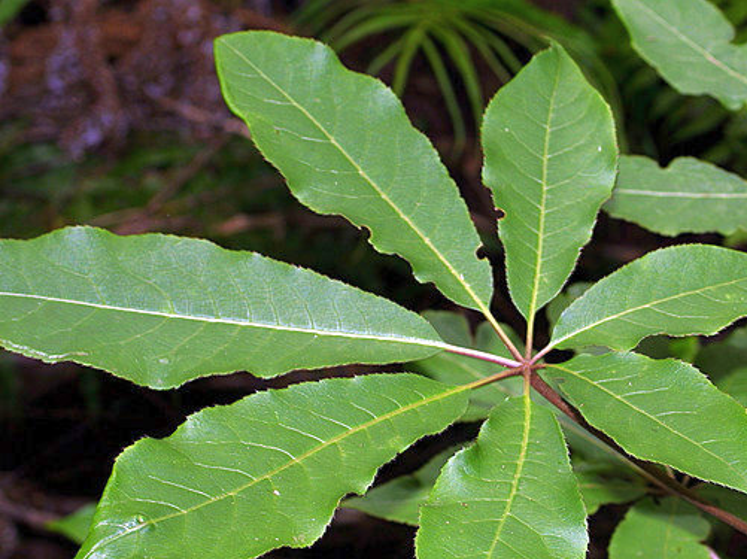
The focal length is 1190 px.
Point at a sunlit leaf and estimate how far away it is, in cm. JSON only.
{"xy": [352, 154], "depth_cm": 32.7}
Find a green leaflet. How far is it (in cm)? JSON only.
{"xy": [257, 473], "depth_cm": 28.0}
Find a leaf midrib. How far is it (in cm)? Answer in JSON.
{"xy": [270, 473], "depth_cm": 28.0}
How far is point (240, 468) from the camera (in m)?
0.279
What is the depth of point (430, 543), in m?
0.272
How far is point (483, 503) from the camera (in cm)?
28.1
